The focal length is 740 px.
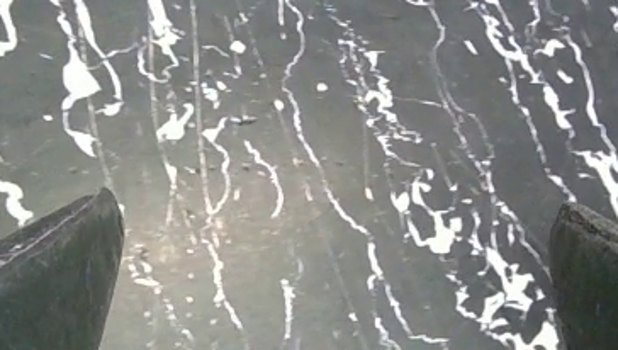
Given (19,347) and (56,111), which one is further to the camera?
(56,111)

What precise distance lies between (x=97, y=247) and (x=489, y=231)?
298 mm

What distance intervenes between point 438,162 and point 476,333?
0.093 metres

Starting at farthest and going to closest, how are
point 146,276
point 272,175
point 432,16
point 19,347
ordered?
point 432,16 > point 272,175 > point 146,276 > point 19,347

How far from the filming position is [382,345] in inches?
14.45

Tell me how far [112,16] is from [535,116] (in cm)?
24.7

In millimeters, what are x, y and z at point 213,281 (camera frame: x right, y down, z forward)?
(-43, 48, 344)

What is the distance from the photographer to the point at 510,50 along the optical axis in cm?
43.7

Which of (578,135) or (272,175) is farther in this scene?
(578,135)

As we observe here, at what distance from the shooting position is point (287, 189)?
0.366 m

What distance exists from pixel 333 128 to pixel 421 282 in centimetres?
9.2

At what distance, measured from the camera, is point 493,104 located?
423 millimetres

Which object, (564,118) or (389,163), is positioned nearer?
(389,163)

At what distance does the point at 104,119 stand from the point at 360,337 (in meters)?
0.160

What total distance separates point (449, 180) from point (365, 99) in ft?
0.211

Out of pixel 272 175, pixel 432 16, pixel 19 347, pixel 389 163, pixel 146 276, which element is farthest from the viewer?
pixel 432 16

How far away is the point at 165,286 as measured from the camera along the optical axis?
336mm

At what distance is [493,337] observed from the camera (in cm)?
39.0

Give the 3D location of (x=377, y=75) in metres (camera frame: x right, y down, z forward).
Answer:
(0.038, -0.055, 0.400)

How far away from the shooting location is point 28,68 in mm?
333

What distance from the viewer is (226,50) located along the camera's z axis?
370mm

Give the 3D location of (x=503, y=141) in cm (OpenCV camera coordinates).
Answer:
(11.3, -2.0, 42.0)

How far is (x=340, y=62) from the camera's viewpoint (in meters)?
0.393
